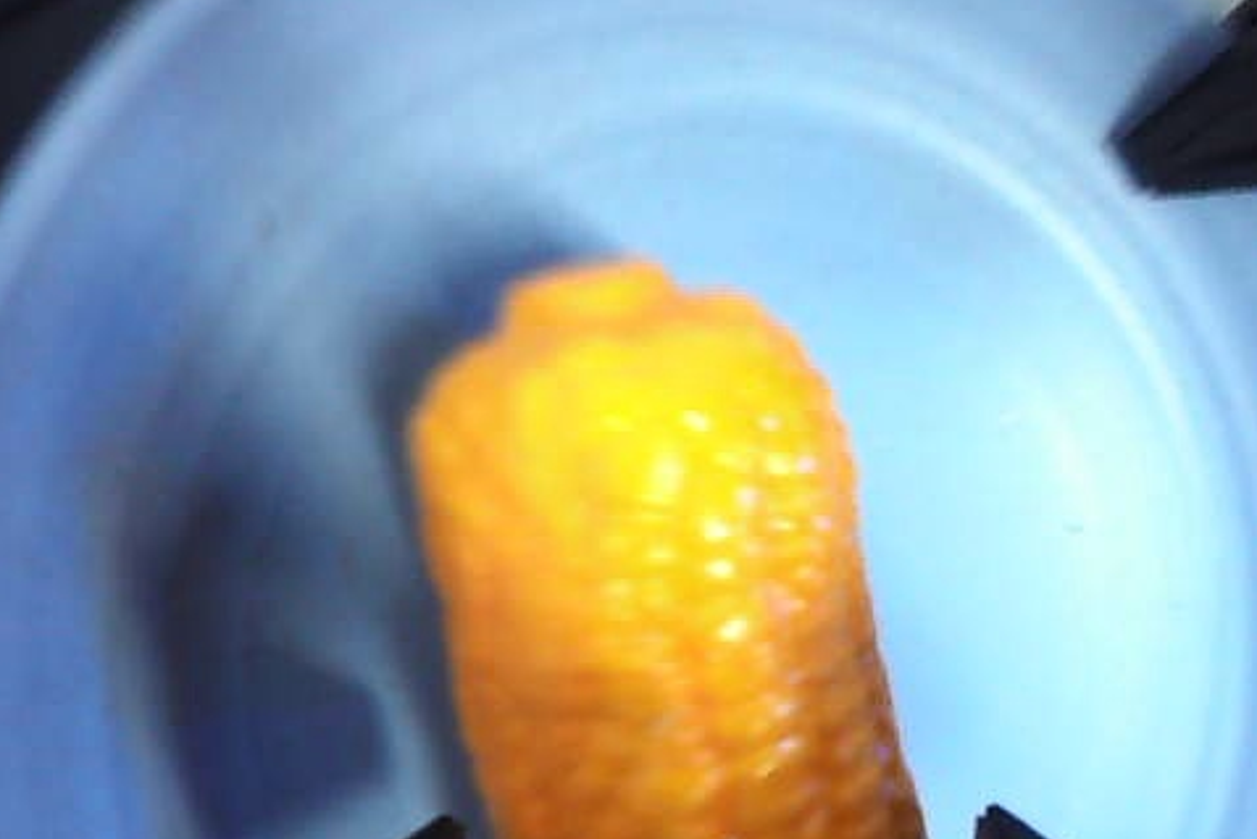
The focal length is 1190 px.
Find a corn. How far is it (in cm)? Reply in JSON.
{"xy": [682, 769], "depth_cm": 12.8}
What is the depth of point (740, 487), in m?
0.13
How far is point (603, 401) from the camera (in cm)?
13.0
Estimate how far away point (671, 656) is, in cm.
12.8
